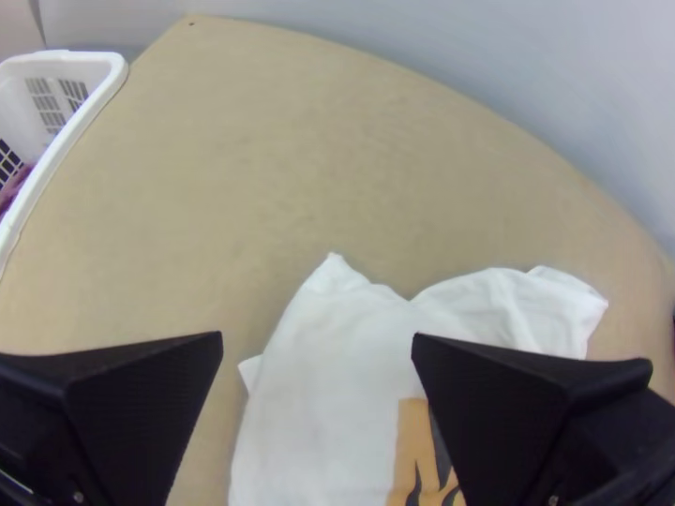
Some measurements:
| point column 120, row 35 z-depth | 342 mm |
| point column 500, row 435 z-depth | 59 mm |
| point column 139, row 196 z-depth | 220 mm |
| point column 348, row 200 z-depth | 258 mm |
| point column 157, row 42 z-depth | 289 mm |
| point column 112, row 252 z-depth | 200 mm |
